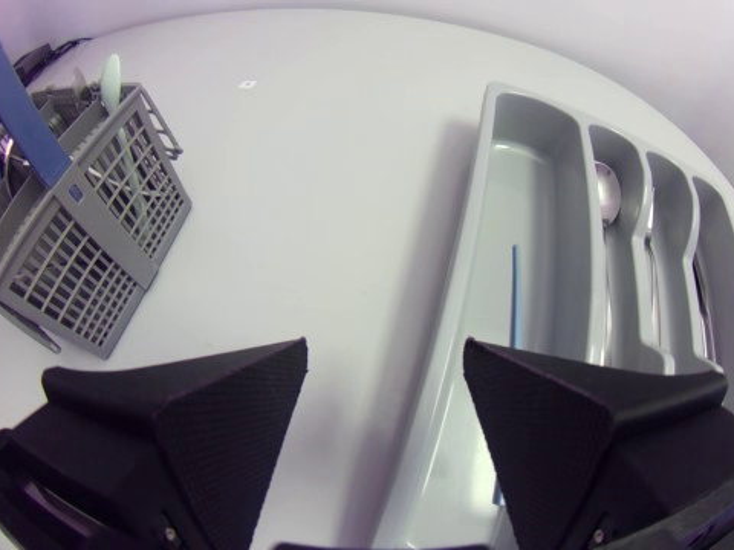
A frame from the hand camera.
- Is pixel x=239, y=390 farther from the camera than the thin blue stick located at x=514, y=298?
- No
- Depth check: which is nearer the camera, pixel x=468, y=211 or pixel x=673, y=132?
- Pixel x=468, y=211
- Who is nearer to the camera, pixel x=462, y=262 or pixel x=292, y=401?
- Pixel x=292, y=401
